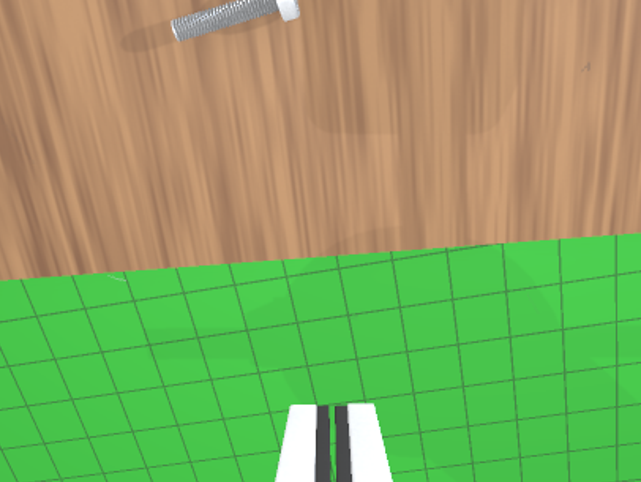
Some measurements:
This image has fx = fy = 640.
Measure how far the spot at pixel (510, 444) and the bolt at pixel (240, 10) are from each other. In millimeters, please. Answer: The distance is about 145 millimeters.
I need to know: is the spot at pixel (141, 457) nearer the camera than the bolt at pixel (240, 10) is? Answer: no
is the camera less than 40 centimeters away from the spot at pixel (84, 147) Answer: yes
